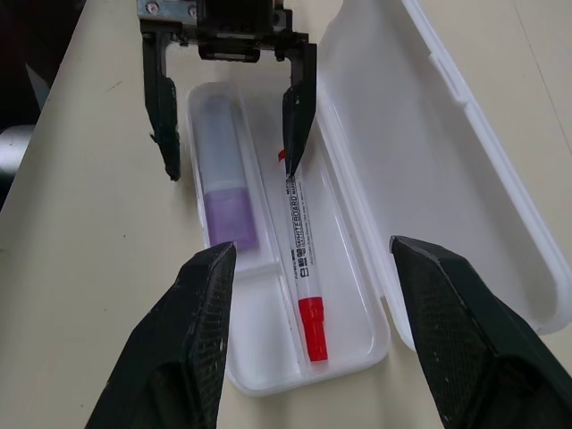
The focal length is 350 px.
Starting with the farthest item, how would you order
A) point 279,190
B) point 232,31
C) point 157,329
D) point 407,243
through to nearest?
point 279,190
point 232,31
point 407,243
point 157,329

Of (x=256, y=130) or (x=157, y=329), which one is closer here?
(x=157, y=329)

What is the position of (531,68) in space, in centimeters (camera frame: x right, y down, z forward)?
(22.1, -13.0, 30.6)

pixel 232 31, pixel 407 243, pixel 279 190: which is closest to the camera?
pixel 407 243

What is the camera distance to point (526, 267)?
0.120 metres

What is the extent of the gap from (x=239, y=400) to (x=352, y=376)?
0.205ft

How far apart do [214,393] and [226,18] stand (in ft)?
0.552

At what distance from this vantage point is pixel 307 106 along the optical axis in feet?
0.634

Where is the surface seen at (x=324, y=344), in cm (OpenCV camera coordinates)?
(2.3, 6.9, 18.7)

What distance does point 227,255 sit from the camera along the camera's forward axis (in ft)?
0.316

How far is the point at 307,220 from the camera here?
0.715 ft

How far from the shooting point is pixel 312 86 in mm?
193

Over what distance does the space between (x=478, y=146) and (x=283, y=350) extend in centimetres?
13.9

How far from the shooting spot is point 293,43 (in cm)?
19.8

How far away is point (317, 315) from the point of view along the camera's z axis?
7.44 inches

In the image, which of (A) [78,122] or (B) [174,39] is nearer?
(B) [174,39]

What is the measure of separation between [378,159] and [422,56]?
6.0 centimetres

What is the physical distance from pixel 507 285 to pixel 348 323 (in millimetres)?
92

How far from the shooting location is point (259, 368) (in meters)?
0.188

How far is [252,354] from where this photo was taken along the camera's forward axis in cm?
19.1

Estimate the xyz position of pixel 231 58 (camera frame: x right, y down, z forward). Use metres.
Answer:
(-0.030, -0.095, 0.212)

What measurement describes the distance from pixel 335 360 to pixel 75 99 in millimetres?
256
